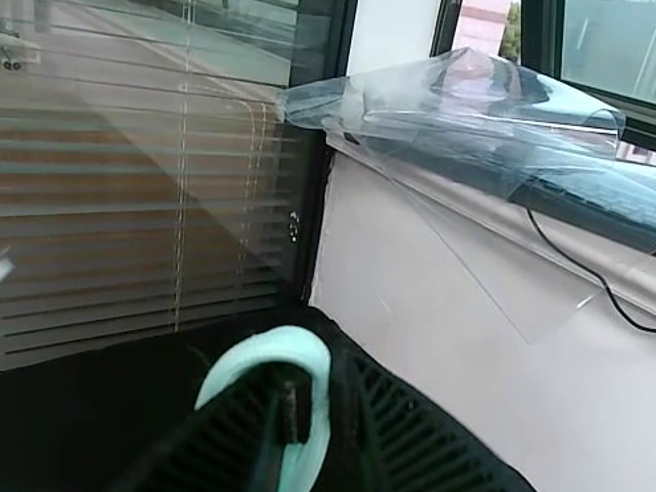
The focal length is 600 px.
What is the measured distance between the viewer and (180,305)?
0.768 m

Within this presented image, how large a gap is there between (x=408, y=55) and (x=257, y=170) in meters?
0.244

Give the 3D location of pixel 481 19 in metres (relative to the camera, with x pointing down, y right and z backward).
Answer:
(-0.311, 0.211, -0.825)

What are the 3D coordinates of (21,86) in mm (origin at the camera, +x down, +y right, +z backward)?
(-144, -277, -573)

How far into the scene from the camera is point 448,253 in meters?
0.611

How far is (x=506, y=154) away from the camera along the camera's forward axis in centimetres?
54.7

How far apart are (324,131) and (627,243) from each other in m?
0.392

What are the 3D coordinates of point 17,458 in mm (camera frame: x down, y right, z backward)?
(187, -273, -541)

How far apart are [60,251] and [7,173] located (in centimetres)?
9.6

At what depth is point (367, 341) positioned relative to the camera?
763mm

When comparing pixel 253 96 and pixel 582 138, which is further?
pixel 253 96

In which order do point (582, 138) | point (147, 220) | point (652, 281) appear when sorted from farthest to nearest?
point (147, 220)
point (582, 138)
point (652, 281)

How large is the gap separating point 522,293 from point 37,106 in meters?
0.483

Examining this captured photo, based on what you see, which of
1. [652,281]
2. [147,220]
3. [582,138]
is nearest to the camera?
[652,281]

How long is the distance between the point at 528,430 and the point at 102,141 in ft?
1.689

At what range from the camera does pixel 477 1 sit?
80.5 centimetres

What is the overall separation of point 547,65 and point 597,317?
1.685ft

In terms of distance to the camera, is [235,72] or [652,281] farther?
[235,72]

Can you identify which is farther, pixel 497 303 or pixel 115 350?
pixel 115 350

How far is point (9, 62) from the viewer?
56.0cm

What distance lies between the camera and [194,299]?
0.776m

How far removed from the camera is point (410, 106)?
2.027 feet

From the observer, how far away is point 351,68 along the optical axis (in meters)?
0.725
